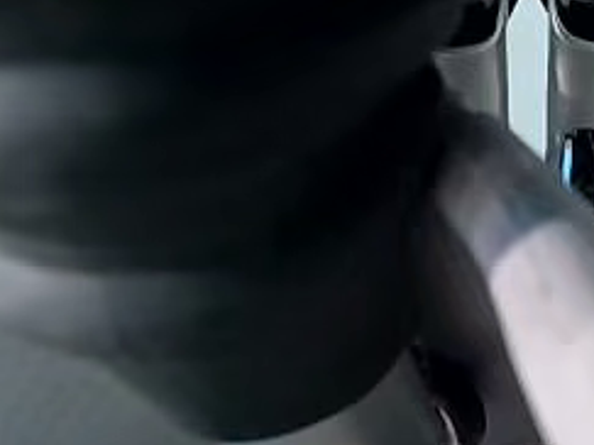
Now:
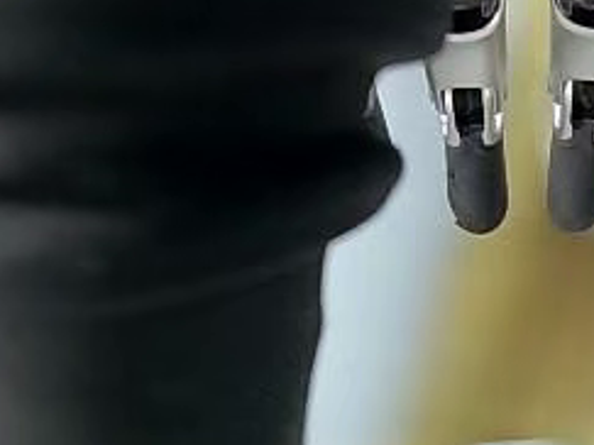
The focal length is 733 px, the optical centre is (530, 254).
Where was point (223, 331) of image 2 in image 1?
on the gripper
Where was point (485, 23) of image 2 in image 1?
on the gripper
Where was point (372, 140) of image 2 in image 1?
on the gripper
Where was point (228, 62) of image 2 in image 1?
on the gripper
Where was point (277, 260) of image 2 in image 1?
on the gripper
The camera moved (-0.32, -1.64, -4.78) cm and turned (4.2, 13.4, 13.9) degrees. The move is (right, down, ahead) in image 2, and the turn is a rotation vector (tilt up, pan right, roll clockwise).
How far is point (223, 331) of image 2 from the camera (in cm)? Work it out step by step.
Match in image 1: it moves with the camera, so can't triangulate
Depth by eye ~ 5.5 cm
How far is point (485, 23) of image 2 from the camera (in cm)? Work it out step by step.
Match in image 1: it moves with the camera, so can't triangulate
Depth by eye ~ 11.9 cm
